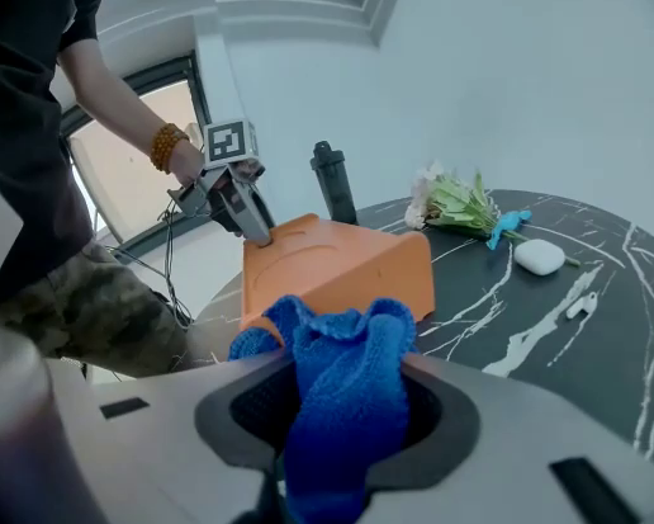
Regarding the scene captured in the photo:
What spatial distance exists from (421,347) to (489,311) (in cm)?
7.1

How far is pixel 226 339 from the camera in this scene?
0.22 meters

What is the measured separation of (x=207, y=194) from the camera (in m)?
0.24

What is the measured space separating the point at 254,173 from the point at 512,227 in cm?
38.8

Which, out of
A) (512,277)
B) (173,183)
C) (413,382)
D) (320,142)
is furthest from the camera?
(173,183)

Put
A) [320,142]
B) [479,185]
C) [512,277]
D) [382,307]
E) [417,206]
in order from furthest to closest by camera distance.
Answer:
1. [320,142]
2. [417,206]
3. [479,185]
4. [512,277]
5. [382,307]

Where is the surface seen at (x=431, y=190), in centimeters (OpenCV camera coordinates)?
(16.7, -11.5, 27.1)

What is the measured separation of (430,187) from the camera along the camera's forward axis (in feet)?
0.87

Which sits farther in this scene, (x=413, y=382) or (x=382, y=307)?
(x=382, y=307)

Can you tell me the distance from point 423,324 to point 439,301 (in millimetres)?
33

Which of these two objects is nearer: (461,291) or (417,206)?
(461,291)

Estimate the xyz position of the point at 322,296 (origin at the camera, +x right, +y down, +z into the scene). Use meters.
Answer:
(-0.003, 0.022, 0.119)

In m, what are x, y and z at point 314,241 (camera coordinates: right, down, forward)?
(-0.014, -0.023, 0.212)

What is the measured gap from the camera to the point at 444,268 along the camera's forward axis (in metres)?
0.20

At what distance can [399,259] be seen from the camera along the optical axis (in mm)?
124

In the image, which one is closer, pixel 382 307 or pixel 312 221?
pixel 382 307

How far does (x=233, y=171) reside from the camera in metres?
0.23

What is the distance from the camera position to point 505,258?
175 millimetres

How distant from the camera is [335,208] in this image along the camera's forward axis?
486mm

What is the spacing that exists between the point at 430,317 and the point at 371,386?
0.348 ft

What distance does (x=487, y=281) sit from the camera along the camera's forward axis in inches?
6.25

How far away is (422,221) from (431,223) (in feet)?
0.06

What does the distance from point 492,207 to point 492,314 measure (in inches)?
7.77
